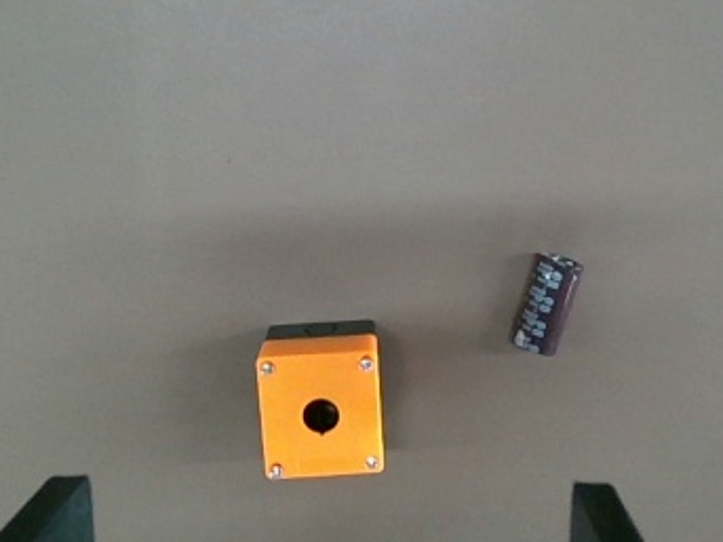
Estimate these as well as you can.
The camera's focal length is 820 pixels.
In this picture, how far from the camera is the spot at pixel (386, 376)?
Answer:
About 55.7 centimeters.
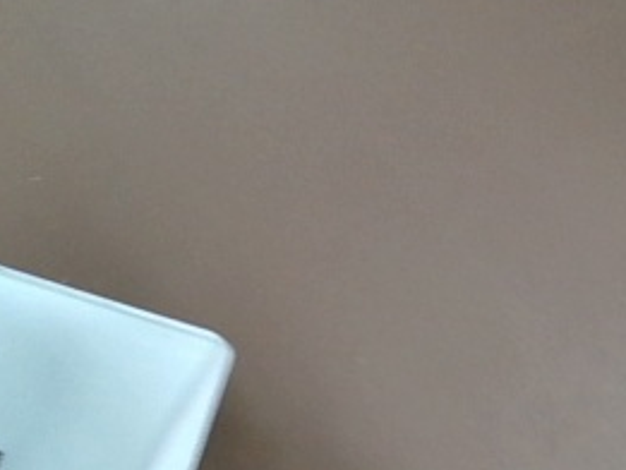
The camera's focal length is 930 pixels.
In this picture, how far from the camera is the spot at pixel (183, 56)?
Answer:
About 55.2 centimeters.
